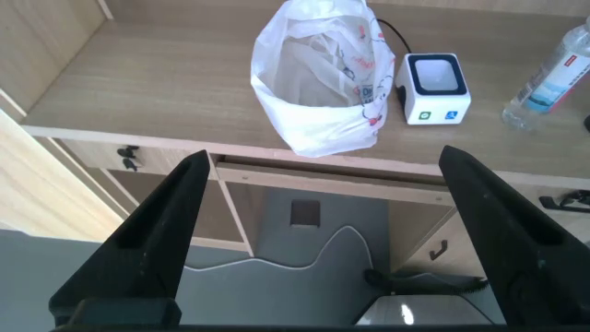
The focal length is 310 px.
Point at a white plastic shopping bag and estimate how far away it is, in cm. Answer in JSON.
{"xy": [323, 78], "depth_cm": 55.7}
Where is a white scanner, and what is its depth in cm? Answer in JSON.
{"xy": [435, 85], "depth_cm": 48.3}
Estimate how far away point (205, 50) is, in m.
0.615
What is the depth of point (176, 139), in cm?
48.6
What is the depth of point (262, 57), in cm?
44.9
